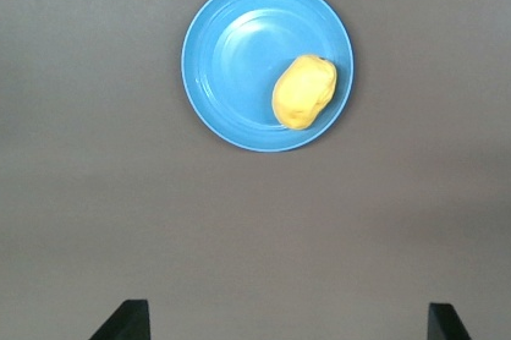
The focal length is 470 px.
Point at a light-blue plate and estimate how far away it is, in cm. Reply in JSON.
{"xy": [257, 25], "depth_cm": 55.6}
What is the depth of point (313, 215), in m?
0.603
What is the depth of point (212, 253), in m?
0.611
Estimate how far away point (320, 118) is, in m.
0.566
